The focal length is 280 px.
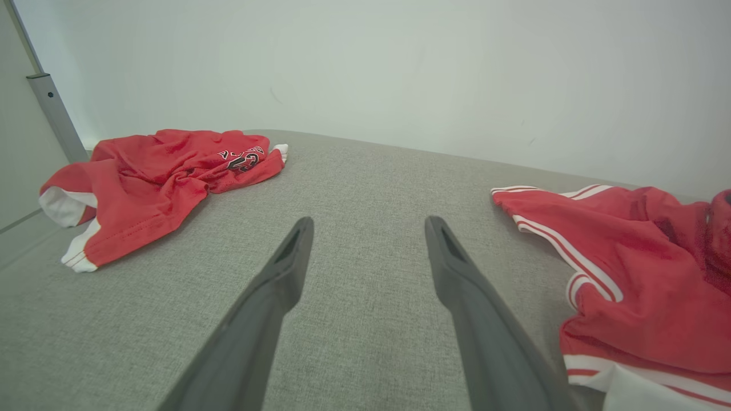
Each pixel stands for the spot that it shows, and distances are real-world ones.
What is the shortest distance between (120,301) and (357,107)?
54.4 cm

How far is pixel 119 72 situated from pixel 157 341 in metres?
0.805

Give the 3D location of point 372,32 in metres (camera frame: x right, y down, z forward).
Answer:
(0.014, -0.366, 0.531)

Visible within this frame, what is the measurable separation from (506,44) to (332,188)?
46.3 centimetres

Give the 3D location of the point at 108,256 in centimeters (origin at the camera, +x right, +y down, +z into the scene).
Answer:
(-21.1, 3.1, 21.7)

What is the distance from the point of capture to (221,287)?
211 millimetres

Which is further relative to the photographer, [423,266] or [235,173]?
[235,173]

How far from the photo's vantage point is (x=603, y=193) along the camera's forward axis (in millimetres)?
296

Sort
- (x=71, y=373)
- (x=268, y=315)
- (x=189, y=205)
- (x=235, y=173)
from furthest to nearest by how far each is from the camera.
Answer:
(x=235, y=173), (x=189, y=205), (x=71, y=373), (x=268, y=315)

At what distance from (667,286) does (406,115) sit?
0.521 metres

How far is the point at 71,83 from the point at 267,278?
102.9cm

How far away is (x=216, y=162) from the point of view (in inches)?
12.14

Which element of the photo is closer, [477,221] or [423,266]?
[423,266]

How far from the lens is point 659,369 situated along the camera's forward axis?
6.69 inches

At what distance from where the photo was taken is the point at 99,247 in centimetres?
21.5

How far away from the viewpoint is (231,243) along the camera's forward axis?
245 mm

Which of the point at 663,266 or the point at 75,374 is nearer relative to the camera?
the point at 75,374

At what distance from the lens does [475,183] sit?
35.8 cm

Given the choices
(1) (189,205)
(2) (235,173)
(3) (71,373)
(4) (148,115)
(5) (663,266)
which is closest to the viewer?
(3) (71,373)

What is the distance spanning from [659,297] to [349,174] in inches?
11.94

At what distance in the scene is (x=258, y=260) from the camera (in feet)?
0.760

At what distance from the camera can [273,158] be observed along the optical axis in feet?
1.109

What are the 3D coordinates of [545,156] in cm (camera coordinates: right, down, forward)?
(40.1, -13.8, 60.3)
